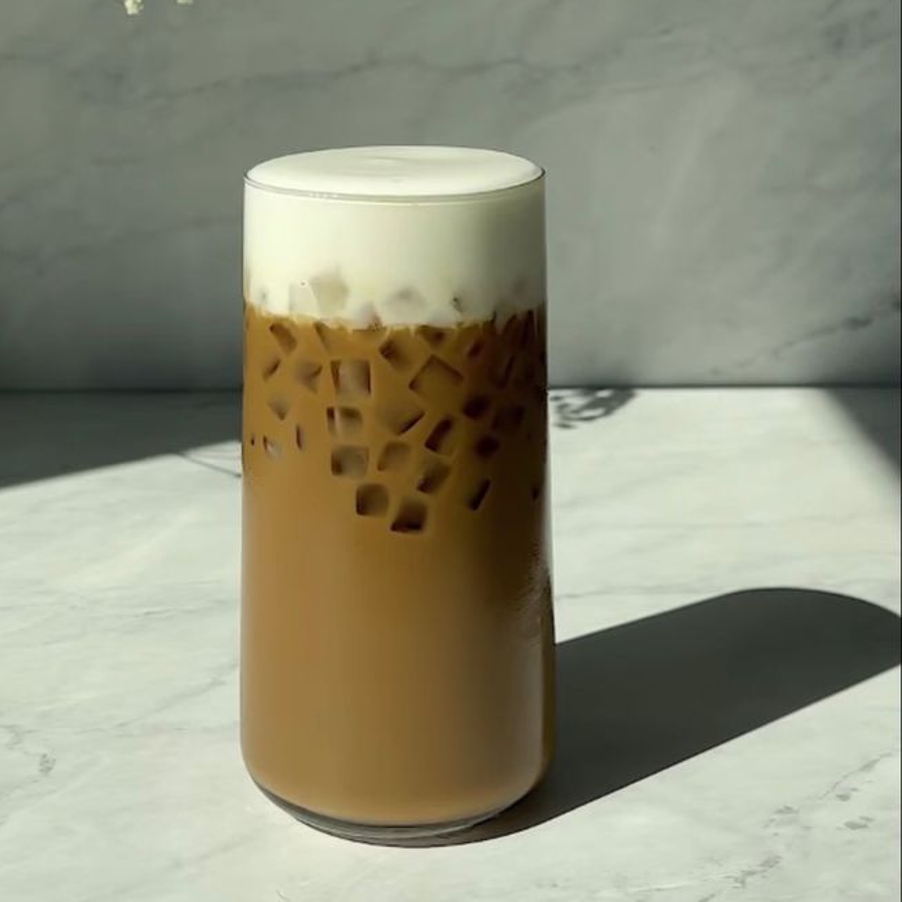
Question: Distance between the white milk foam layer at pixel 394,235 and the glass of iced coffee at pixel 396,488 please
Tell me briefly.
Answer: ~5.3cm

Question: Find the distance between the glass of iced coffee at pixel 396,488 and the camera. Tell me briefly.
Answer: 55.2cm from the camera.

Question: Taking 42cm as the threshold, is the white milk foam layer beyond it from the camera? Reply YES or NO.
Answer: YES.

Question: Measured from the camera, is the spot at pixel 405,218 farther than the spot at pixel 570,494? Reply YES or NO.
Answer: NO.

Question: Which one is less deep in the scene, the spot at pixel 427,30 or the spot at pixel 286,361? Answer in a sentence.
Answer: The spot at pixel 286,361 is closest.

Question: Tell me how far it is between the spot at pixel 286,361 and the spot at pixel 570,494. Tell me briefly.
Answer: Roughly 22.2cm.

